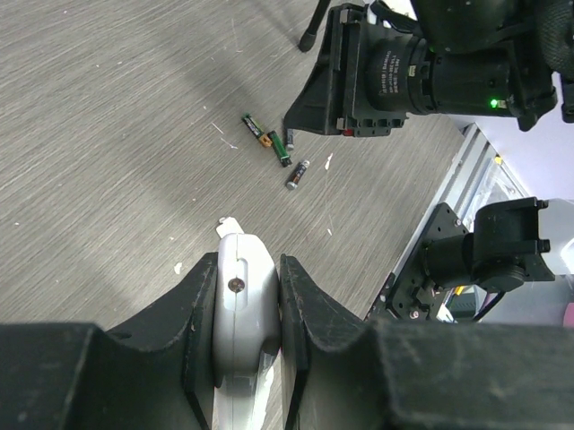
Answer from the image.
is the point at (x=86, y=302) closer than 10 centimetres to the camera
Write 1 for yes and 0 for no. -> 0
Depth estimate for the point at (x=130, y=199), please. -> 33.1 centimetres.
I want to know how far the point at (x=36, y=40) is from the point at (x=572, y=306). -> 84.7 centimetres.
